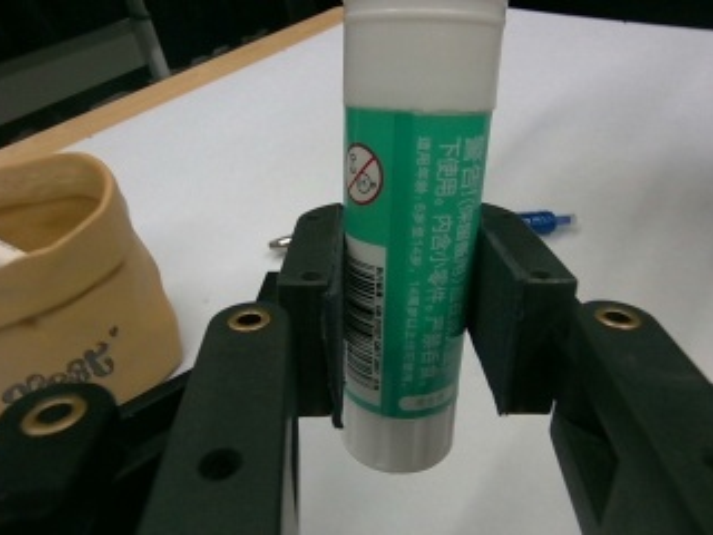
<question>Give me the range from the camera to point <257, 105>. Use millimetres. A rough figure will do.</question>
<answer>The camera's distance to point <257, 105> comes out to 376 millimetres.</answer>
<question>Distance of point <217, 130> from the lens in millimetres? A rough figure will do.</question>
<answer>Point <217, 130> sits 353 millimetres from the camera.</answer>
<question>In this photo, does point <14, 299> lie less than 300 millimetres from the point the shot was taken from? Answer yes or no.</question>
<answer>Yes</answer>
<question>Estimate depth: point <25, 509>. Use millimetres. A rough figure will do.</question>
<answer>Measured from the camera, point <25, 509> is 48 millimetres away.</answer>
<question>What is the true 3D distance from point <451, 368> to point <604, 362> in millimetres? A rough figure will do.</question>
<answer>The vector from point <451, 368> to point <604, 362> has a length of 39 millimetres.</answer>
